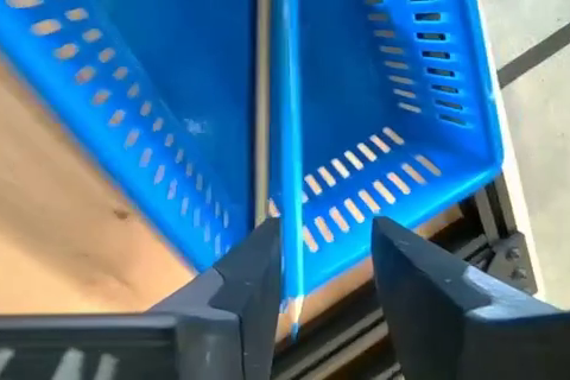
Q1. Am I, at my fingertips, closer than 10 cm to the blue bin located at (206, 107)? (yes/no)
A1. Yes.

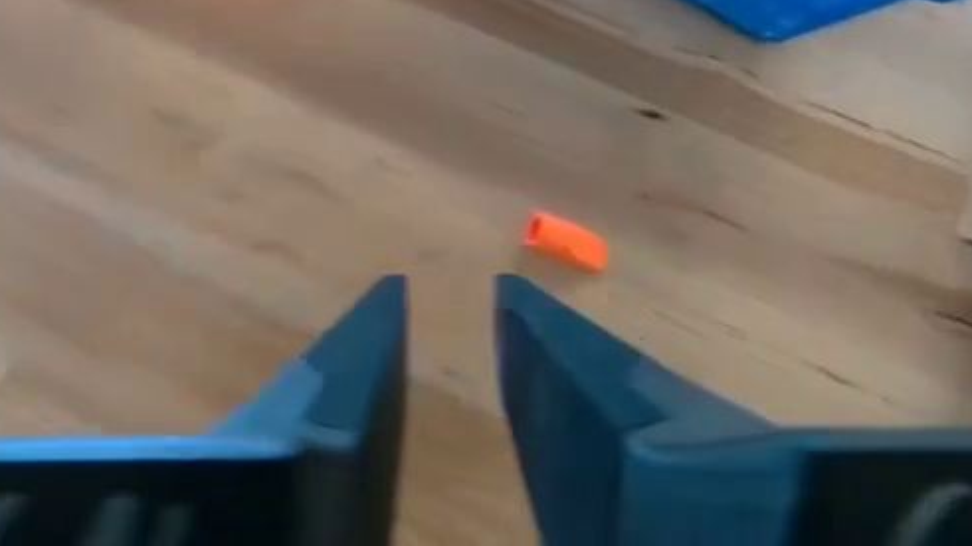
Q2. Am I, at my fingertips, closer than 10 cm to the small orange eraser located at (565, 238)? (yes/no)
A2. Yes.

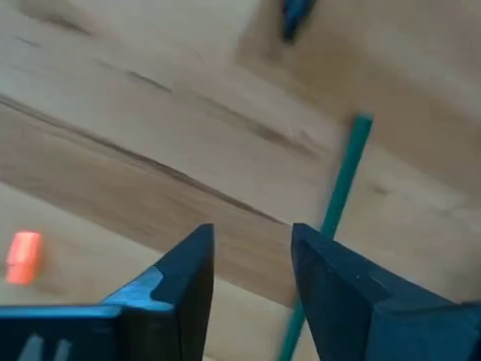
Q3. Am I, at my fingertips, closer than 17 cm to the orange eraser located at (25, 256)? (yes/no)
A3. Yes.

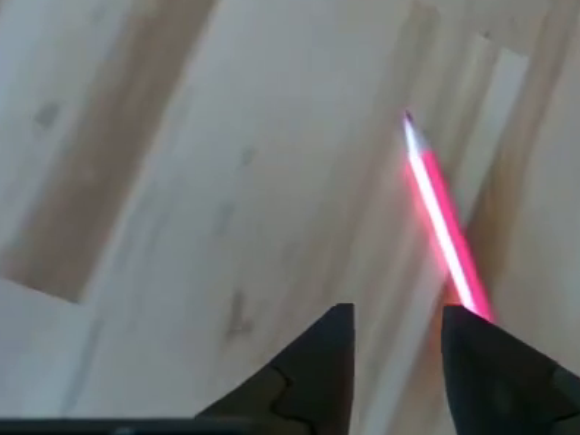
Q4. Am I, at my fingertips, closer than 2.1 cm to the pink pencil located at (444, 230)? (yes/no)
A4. No.

